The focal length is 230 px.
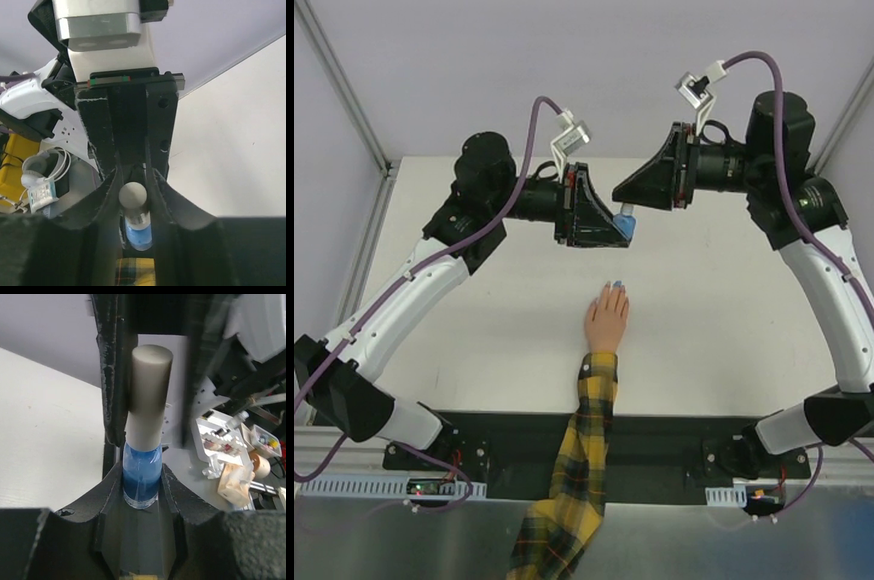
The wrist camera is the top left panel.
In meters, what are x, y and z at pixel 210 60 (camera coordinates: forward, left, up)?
(0.834, -0.238, 0.292)

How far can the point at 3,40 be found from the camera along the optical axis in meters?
0.652

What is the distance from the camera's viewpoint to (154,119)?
0.542 ft

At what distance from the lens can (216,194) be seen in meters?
0.587

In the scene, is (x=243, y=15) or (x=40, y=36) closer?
(x=40, y=36)

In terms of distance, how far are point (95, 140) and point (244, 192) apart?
19.08 inches

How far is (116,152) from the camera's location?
0.175 m

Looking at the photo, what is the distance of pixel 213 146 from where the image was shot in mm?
662

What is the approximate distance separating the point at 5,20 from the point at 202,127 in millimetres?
630

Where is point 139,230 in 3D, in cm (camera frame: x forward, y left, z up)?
(14.3, 0.2, -5.4)

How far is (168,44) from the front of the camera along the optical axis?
76.3 centimetres

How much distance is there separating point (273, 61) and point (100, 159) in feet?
2.338

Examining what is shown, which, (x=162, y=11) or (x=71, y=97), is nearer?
(x=162, y=11)

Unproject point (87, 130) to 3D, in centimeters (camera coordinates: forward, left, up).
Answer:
(16.4, 3.9, 0.9)

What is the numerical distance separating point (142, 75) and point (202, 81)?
2.467 ft

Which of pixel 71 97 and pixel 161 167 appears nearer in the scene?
pixel 161 167

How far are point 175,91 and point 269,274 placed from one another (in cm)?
13.6

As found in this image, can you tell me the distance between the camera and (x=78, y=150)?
21.67 inches

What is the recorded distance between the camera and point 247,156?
23.31 inches

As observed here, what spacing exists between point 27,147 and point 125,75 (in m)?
2.826

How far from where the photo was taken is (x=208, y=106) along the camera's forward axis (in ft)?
2.453

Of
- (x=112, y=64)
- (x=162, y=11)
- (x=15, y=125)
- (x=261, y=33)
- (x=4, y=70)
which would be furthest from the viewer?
(x=261, y=33)

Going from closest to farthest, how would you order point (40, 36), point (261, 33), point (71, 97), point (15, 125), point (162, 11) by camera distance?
point (162, 11) → point (71, 97) → point (15, 125) → point (40, 36) → point (261, 33)
